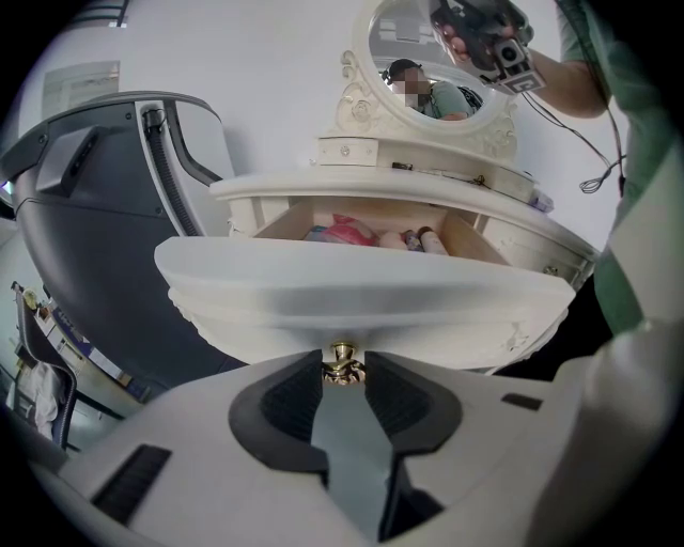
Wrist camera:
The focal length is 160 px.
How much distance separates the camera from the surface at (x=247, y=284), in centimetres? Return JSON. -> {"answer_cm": 7.9}
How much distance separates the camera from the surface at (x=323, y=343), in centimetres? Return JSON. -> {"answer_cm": 10.1}
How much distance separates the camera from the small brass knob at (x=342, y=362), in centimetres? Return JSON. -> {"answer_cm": 9.5}
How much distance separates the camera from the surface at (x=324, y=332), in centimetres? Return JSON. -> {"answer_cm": 9.6}
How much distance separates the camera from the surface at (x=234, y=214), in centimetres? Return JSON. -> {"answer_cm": 27.4}
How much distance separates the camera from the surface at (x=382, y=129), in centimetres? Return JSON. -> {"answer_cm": 41.7}
